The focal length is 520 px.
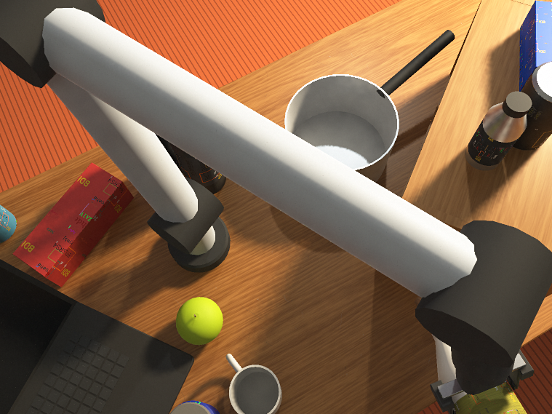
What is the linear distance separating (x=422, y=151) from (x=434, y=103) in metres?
0.345

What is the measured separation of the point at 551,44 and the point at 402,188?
1.129ft

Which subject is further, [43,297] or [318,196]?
[43,297]

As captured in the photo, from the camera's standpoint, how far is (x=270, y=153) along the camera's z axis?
433 millimetres

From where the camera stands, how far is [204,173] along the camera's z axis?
905 mm

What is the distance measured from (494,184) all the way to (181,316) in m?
0.515

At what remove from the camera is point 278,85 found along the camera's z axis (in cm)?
108.1

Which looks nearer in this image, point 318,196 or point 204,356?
point 318,196

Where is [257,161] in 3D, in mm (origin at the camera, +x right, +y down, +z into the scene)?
(-16, -38, 434)

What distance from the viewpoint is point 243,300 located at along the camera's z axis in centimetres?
90.3

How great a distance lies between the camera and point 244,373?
0.817 meters

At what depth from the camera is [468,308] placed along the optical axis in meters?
0.395

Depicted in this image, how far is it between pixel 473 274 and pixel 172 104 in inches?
11.28

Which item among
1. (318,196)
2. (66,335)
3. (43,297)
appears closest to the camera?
(318,196)

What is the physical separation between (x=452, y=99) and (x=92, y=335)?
702mm

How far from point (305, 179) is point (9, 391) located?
0.670 m

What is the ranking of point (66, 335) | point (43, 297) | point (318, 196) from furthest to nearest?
1. point (66, 335)
2. point (43, 297)
3. point (318, 196)

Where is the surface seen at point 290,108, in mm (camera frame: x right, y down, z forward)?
(26, -180, 936)

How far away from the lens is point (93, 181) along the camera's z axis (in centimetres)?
92.6

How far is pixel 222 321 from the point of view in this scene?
2.817 ft

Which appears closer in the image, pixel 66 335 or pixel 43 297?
pixel 43 297

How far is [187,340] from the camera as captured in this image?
83.3 centimetres

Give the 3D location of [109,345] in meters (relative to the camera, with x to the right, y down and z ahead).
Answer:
(-0.281, 0.233, 0.870)
